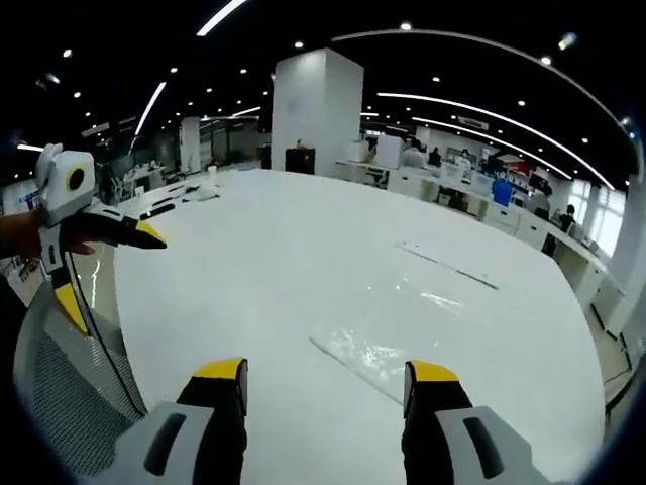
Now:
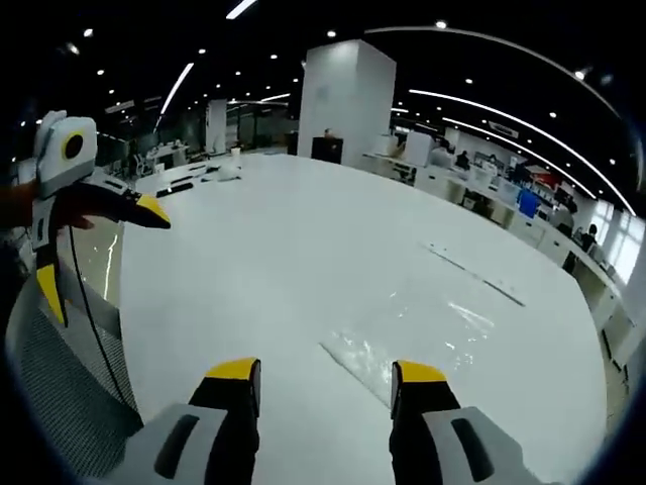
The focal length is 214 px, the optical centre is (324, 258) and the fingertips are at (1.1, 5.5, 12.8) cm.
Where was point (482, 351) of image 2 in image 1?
[463, 334]
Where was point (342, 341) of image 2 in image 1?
[327, 334]
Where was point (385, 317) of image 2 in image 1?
[365, 311]
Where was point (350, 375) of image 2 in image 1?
[337, 361]
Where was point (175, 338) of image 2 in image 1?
[173, 347]
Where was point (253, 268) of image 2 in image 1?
[242, 278]
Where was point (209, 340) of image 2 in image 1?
[204, 344]
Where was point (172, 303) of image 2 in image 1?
[169, 315]
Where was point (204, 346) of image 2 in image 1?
[200, 350]
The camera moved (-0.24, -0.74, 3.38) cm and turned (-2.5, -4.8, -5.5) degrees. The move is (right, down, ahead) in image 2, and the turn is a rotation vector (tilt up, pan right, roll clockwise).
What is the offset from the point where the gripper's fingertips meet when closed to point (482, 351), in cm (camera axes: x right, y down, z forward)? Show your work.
Same point in image 1: (463, 334)
Lens distortion: too large to triangulate
Estimated depth ≈ 22.4 cm
Right of the camera ≈ 23.1 cm
Down from the camera ≈ 13.4 cm
From the fingertips = (right, down, depth) - fingertips = (23.1, 13.4, 22.4) - (1.1, 5.5, 12.8) = (22.0, 7.9, 9.6) cm
Between the fingers? no
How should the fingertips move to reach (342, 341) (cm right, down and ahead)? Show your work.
Same point in image 1: (327, 334)
Lens distortion: small
Corrected for the turn = (327, 334) rotated by (2.5, 4.8, 5.5) degrees = (338, 325)
Parallax in y = 325 - 341 = -16 px
Pixels from centre = 325 - 258 = 67 px
Depth = (focal length * move down - pixels from centre * move ahead) / parallax = (214 * (-0.74) - 67 * 3.38) / (-16) = (-158.36 - 226.46) / (-16) = -384.82 / (-16) = 24.1 cm
Right of the camera ≈ 2.2 cm
Down from the camera ≈ 9.8 cm
From the fingertips = (right, down, depth) - fingertips = (2.2, 9.8, 24.1) - (1.1, 5.5, 12.8) = (1.1, 4.3, 11.3) cm
Between the fingers? no
